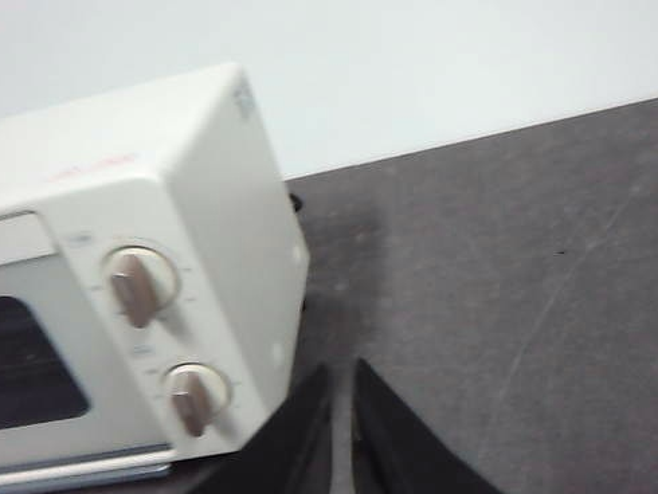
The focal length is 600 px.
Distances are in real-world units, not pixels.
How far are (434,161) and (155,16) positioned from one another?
13.84 inches

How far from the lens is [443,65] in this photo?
684 millimetres

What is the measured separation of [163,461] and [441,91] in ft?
1.676

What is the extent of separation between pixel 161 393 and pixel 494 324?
0.232 m

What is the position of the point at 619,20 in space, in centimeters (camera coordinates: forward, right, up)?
(65.1, 31.5, 24.6)

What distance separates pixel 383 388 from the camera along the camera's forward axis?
0.105 metres

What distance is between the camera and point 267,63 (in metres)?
0.691

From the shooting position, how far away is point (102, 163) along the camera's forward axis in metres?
0.296

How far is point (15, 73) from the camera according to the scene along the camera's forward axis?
0.697m

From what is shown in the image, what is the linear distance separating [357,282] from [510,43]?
345mm

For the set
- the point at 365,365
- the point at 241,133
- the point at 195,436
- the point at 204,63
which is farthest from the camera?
the point at 204,63

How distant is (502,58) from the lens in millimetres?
678

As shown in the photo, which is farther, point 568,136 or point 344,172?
point 344,172

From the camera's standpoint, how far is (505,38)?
2.185 feet

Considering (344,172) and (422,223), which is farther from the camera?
(344,172)

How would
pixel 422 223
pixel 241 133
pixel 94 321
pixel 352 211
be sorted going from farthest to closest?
pixel 352 211 > pixel 422 223 > pixel 241 133 > pixel 94 321

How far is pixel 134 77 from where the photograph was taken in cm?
70.0

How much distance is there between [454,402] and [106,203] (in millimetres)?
236

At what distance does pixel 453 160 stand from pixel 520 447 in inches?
16.23

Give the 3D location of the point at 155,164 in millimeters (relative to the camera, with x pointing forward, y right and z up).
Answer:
(275, -79, 38)

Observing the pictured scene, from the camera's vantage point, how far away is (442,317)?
45.2cm

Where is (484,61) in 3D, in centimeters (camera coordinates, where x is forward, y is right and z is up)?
(68.0, 17.6, 21.1)

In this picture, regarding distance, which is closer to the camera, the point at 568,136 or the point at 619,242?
the point at 619,242
